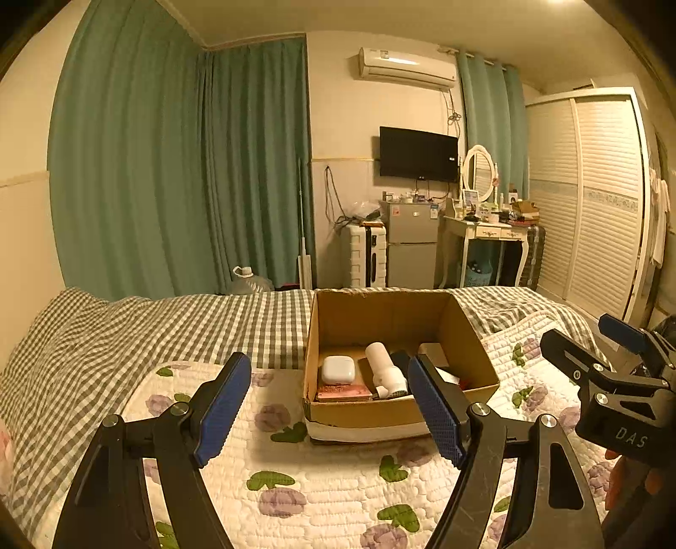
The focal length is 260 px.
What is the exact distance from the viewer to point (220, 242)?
2.16 meters

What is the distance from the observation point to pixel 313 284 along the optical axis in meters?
2.40

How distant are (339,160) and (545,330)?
2.01 metres

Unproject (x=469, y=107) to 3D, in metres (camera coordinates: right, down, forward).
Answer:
(1.331, -1.701, 1.720)

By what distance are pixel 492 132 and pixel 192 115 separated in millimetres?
2691

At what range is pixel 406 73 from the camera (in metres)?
1.56

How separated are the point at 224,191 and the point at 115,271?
4.435ft

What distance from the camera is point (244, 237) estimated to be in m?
2.22

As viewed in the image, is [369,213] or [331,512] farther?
[369,213]

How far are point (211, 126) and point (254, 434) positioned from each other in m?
2.37

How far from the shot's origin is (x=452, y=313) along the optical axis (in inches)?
14.71

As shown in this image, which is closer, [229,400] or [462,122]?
[229,400]

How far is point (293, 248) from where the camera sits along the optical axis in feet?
7.50

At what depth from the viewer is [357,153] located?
1957mm

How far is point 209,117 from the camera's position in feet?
5.68

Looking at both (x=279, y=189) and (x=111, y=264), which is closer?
(x=111, y=264)

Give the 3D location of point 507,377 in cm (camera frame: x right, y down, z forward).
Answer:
(30.4, 14.9, 34.3)

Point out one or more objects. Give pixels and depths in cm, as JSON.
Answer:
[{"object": "quilt", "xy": [321, 486], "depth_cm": 23.1}, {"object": "white case", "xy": [337, 370], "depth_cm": 36.6}, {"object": "cardboard box", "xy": [402, 412], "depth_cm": 23.3}]
